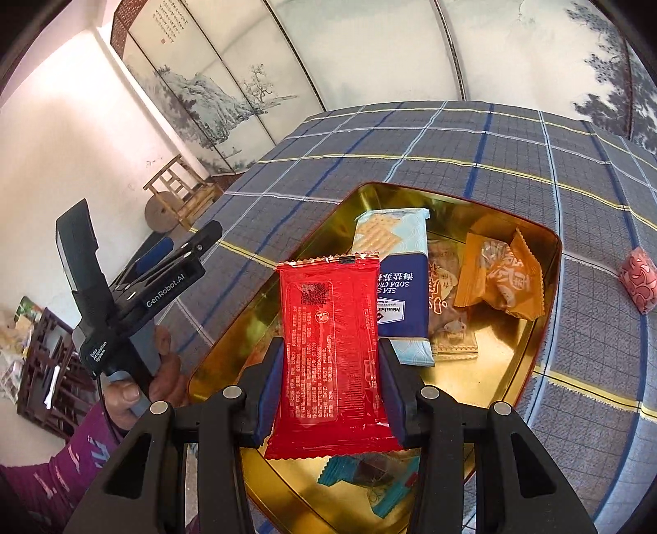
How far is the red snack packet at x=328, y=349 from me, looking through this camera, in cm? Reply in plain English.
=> I'd say 11.3 centimeters.
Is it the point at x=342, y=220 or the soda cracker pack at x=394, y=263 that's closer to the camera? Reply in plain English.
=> The soda cracker pack at x=394, y=263 is nearer the lens.
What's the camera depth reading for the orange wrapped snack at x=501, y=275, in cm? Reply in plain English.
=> Roughly 13.4 centimeters from the viewpoint.
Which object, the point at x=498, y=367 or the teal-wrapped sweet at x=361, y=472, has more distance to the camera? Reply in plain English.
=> My answer is the point at x=498, y=367.
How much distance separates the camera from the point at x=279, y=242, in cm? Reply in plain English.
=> I'd estimate 29.8 centimeters.
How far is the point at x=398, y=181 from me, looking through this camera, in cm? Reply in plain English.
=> It's roughly 28.2 centimeters from the lens.
